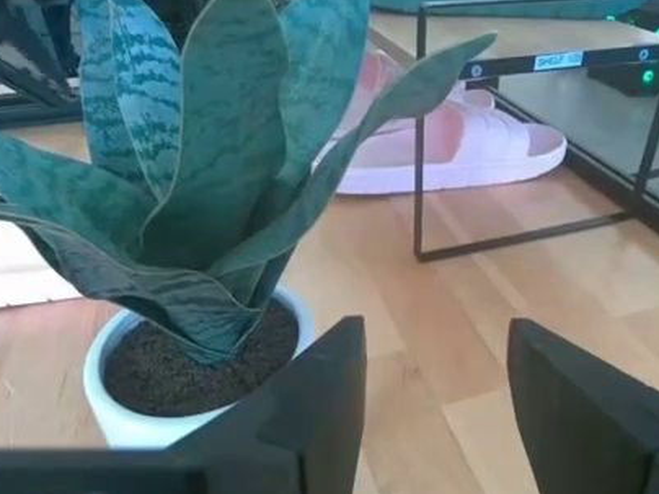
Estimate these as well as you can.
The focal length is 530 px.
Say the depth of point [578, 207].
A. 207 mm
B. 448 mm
B
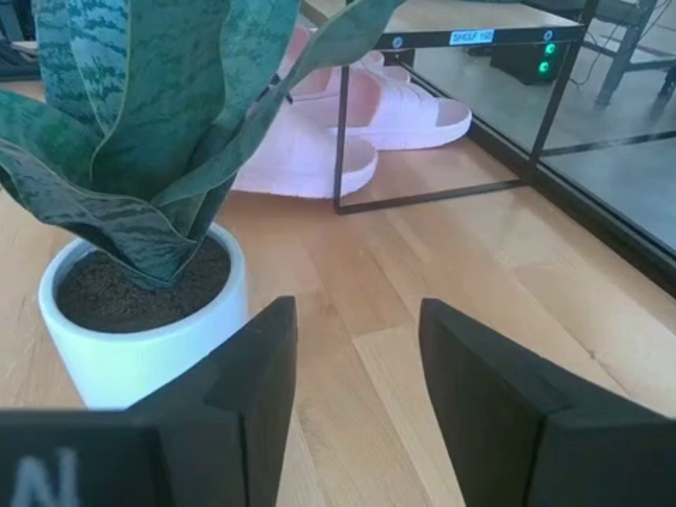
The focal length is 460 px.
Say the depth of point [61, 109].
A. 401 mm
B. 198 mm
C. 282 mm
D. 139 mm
B
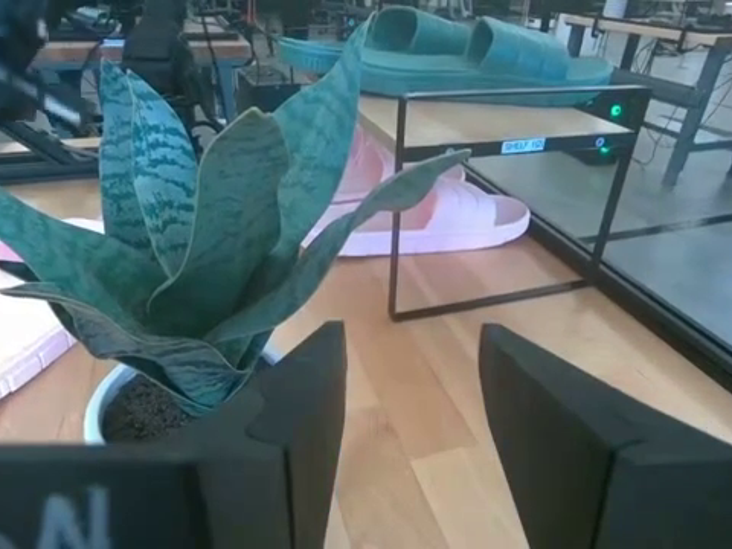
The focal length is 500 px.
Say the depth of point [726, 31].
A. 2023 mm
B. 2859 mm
B
